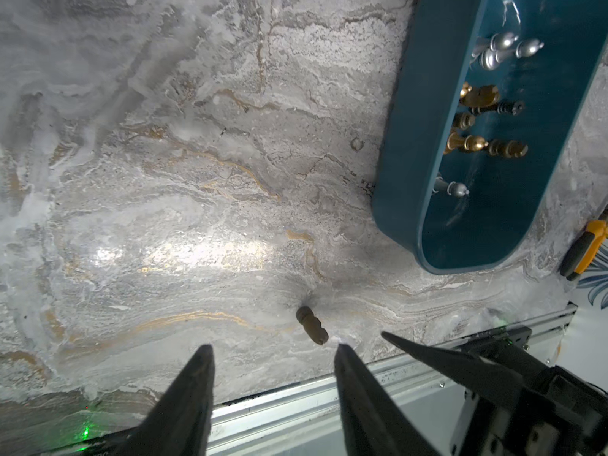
the dark teal storage box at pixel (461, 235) distance from fingertips: 27 cm
